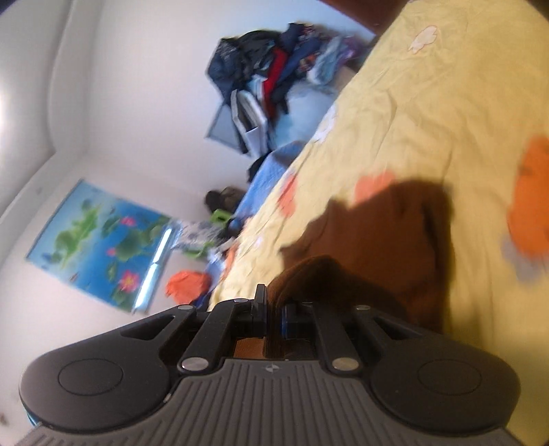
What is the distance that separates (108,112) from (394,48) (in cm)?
312.3

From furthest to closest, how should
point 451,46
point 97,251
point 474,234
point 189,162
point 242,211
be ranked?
point 189,162, point 97,251, point 242,211, point 451,46, point 474,234

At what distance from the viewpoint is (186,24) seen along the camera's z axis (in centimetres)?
166.3

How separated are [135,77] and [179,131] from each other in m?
0.831

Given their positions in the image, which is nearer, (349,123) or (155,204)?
(349,123)

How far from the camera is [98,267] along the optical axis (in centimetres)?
215.1

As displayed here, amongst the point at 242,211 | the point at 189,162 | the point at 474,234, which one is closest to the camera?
the point at 474,234

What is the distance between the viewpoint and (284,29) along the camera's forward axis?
1.687 meters

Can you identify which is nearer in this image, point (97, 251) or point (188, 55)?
point (188, 55)

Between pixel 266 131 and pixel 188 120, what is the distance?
1.147 metres

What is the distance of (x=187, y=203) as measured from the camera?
3.101m

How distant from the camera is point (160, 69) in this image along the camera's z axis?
6.572 ft

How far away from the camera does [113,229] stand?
2441mm

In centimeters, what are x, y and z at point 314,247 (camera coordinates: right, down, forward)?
(6.4, 2.6, 37.4)

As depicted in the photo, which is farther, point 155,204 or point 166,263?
point 155,204

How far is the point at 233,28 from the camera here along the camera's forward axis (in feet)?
5.617

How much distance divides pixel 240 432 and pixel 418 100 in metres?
0.337

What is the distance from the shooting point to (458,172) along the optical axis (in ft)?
0.552

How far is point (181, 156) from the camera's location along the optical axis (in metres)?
2.802

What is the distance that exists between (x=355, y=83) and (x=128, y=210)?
288.6 cm

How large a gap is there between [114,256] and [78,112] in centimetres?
183.9

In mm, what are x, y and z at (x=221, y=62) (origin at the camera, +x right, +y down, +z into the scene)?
(-407, -1364, 1739)

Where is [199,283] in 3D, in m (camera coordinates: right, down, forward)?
(-0.480, 0.357, 1.630)
